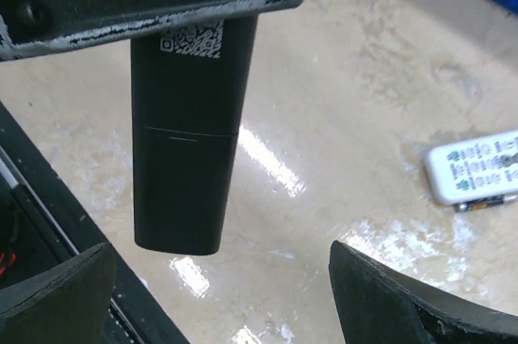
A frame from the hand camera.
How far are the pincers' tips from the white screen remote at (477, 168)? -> 25.2 cm.
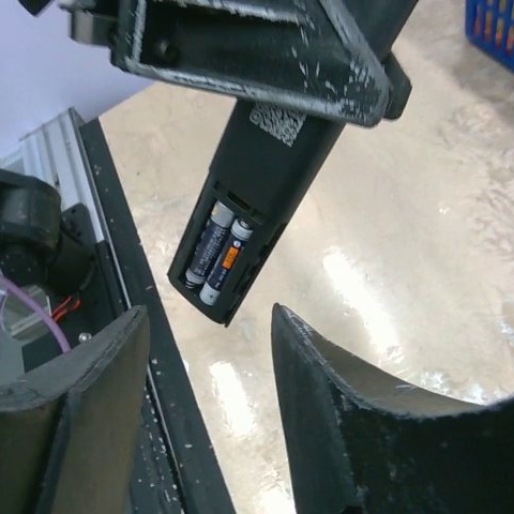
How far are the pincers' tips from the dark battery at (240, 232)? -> 3.6 cm.
